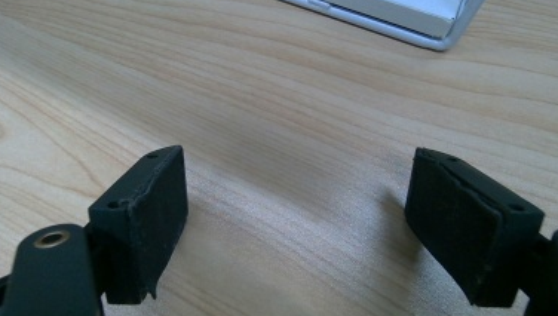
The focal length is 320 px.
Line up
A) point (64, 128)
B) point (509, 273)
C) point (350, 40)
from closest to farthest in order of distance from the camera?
point (509, 273) → point (64, 128) → point (350, 40)

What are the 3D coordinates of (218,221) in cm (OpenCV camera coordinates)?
(-1.9, 2.1, 10.3)

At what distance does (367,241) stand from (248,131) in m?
0.06

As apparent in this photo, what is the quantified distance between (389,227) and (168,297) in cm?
7.1

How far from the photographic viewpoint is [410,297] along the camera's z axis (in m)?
0.09

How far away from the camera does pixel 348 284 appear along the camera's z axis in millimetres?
96

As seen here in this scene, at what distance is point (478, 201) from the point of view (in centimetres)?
6.7

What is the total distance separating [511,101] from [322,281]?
103mm

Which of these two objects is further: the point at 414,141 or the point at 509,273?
the point at 414,141

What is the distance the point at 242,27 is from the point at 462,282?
0.13 meters

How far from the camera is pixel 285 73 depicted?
0.434 ft

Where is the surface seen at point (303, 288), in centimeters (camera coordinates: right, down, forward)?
(0.7, 3.8, 9.5)

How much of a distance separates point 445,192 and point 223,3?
128 mm

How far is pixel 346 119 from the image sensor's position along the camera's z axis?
0.403 ft

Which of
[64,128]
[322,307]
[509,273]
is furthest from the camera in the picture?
[64,128]

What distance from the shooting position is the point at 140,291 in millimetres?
66

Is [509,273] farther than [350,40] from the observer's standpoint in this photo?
No

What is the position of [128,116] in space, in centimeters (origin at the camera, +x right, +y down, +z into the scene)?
(-5.8, -1.6, 12.1)

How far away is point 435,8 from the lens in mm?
127

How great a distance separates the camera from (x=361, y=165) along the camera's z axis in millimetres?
114

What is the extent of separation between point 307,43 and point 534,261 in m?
0.11

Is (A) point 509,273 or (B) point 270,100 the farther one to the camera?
(B) point 270,100

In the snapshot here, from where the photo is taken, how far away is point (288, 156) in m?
0.12
